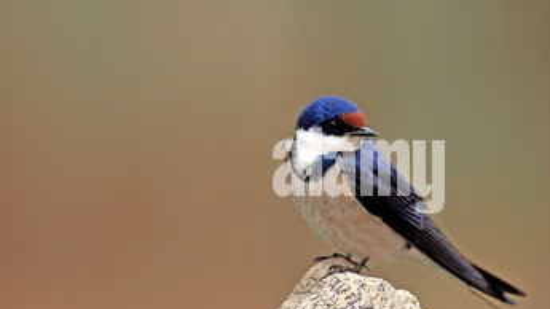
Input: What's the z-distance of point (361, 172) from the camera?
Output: About 77.1 cm.
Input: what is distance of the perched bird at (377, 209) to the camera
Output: About 78.0 cm.
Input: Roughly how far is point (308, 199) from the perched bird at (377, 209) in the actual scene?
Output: About 4.0 cm.
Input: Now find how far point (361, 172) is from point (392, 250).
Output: About 5.2 cm.
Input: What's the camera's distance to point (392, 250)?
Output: About 79.2 cm.
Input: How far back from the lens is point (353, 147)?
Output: About 76.6 cm.
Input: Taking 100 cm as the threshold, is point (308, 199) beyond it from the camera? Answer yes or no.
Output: No.
